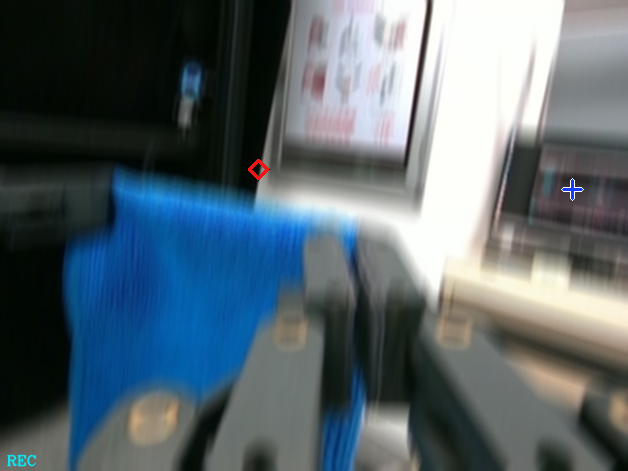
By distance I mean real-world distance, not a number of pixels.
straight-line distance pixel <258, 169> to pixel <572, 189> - 3.5 feet.
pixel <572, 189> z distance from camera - 4.7 feet.
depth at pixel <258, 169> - 4.6 feet.
